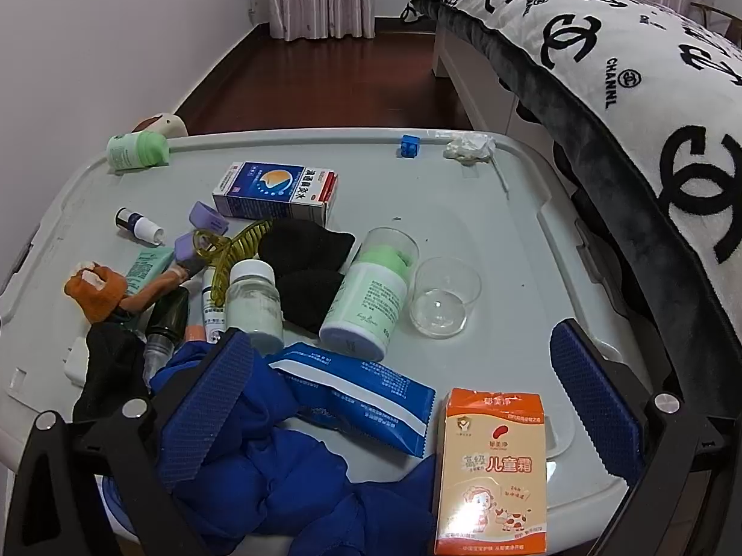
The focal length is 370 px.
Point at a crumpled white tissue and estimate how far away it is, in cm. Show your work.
Location: (467, 149)
Endpoints: (445, 148), (494, 148)
Apparent size = 494 − 445 = 49 px
True size ≈ 5.8 cm
Distance from the camera = focal length × true size / apparent size = 370 × 5.8 / 49 = 43.8 cm
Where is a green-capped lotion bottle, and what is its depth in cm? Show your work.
Location: (368, 293)
Endpoints: (342, 281), (403, 306)
Apparent size = √((403 − 342)² + (306 − 281)²) = 66 px
True size ≈ 4.5 cm
Distance from the camera = focal length × true size / apparent size = 370 × 4.5 / 66 = 25.2 cm
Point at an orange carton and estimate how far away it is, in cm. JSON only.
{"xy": [491, 471], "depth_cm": 17.2}
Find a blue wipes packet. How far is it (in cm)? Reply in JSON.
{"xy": [356, 396], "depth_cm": 19.8}
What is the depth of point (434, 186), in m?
0.391
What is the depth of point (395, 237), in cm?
28.4
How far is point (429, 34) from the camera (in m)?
2.004
